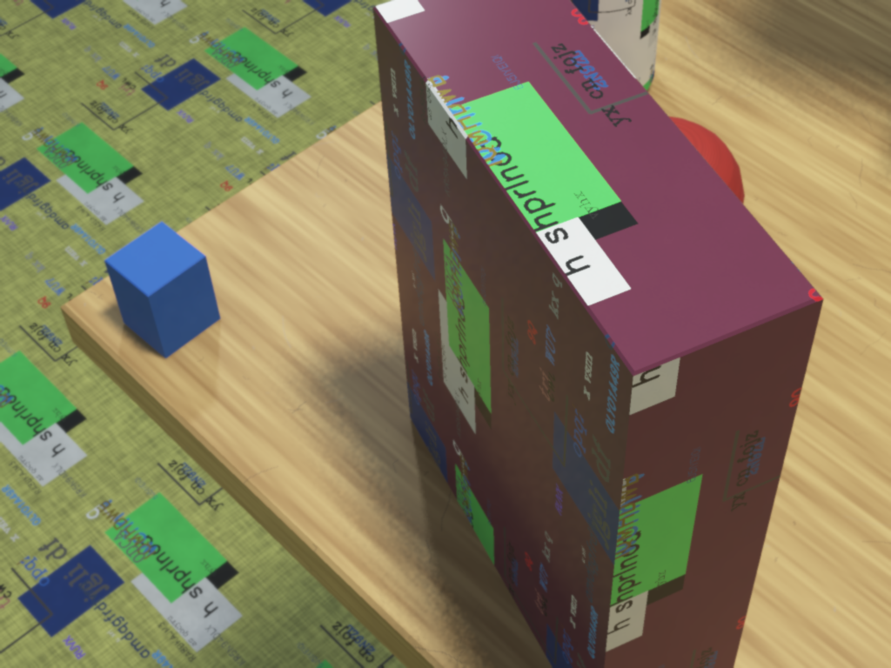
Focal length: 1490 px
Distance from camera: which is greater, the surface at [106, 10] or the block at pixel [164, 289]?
The surface at [106, 10], by depth.
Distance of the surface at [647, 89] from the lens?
Depth: 769 mm.
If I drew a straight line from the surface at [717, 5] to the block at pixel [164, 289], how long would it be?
I get 360 mm.
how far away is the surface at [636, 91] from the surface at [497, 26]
Approximately 52 mm.
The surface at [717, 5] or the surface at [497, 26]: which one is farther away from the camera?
the surface at [717, 5]
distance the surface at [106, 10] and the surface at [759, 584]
Around 1846 mm, point to point.
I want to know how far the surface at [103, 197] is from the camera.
1974 mm from the camera.
